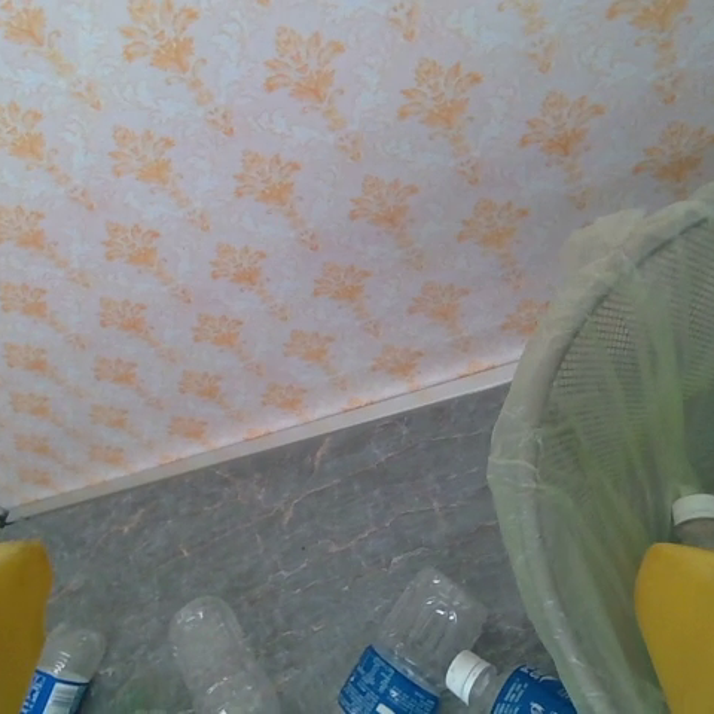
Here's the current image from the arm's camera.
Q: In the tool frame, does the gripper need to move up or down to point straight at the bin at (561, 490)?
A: Down.
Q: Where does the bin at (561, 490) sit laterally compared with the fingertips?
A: Right 8.1 centimetres.
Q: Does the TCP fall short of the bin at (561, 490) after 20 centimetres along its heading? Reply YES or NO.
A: NO.
